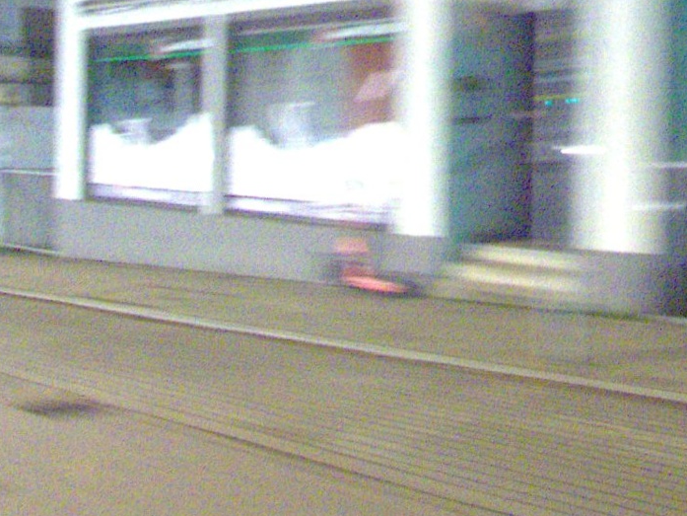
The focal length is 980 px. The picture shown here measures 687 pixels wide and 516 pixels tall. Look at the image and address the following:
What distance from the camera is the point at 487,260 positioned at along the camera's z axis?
10600 millimetres

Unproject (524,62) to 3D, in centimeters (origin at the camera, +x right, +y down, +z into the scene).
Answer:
(208, -217, 1101)

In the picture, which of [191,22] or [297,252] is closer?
[297,252]

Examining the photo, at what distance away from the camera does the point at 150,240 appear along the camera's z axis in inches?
564

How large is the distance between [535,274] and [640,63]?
8.09 feet

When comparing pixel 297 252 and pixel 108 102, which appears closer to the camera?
pixel 297 252

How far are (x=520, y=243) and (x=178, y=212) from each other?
537 cm

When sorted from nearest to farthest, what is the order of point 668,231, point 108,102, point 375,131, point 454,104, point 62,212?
point 668,231 < point 454,104 < point 375,131 < point 108,102 < point 62,212

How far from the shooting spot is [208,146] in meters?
13.1

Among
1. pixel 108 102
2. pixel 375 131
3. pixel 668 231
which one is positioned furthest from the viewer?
pixel 108 102

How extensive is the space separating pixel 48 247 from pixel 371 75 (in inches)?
378

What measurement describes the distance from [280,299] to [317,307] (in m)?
0.76

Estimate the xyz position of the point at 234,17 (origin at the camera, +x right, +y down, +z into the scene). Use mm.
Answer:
(-1375, -2989, 12627)

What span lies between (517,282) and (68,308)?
16.5ft

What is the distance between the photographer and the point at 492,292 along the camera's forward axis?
9.75 m

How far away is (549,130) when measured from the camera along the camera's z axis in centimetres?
1068

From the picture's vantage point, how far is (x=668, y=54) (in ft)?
28.0

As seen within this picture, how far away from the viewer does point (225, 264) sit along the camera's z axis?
43.1 ft

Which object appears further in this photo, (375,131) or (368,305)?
(375,131)

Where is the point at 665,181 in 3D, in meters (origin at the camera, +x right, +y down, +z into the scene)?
(2.87, -0.65, 8.48)

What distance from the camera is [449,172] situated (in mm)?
10326

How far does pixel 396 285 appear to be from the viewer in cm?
1023

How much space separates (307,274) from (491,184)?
2.52 meters
